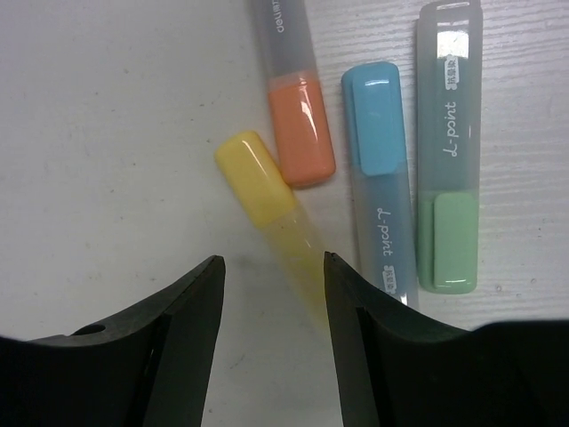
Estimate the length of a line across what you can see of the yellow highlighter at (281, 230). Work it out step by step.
True span ≈ 2.0 cm
Endpoints: (268, 239), (306, 216)
Span in the image = √((306 − 268)² + (239 − 216)²) = 44 px
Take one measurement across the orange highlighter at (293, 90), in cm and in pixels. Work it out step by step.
True span ≈ 2.2 cm
Endpoints: (268, 94), (320, 86)
Span in the image = √((320 − 268)² + (94 − 86)²) = 53 px
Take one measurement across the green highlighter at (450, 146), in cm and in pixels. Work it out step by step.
True span ≈ 2.4 cm
Endpoints: (418, 146), (479, 146)
Span in the image = 479 − 418 = 61 px
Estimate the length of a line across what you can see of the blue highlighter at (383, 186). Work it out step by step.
True span ≈ 2.3 cm
Endpoints: (353, 189), (408, 184)
Span in the image = √((408 − 353)² + (189 − 184)²) = 55 px
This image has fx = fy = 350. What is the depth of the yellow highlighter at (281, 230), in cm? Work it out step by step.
Depth = focal length × true span ÷ span in the image = 350 × 2.0 ÷ 44 = 15.9 cm
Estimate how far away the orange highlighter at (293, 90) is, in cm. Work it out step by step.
Depth = focal length × true span ÷ span in the image = 350 × 2.2 ÷ 53 = 14.5 cm
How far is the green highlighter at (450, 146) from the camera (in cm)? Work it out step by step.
Depth = focal length × true span ÷ span in the image = 350 × 2.4 ÷ 61 = 13.8 cm
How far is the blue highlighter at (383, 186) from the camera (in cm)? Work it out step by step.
Depth = focal length × true span ÷ span in the image = 350 × 2.3 ÷ 55 = 14.6 cm
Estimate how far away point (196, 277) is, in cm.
11.3
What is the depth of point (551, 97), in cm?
13.8
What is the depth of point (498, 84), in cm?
14.2
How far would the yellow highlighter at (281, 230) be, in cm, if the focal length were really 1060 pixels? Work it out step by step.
Depth = focal length × true span ÷ span in the image = 1060 × 2.0 ÷ 44 = 48.2 cm
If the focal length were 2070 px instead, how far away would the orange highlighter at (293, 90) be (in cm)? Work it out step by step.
Depth = focal length × true span ÷ span in the image = 2070 × 2.2 ÷ 53 = 85.9 cm
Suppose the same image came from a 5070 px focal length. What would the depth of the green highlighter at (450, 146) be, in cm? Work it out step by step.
Depth = focal length × true span ÷ span in the image = 5070 × 2.4 ÷ 61 = 199.5 cm
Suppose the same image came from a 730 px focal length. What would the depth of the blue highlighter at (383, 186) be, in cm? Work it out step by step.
Depth = focal length × true span ÷ span in the image = 730 × 2.3 ÷ 55 = 30.5 cm
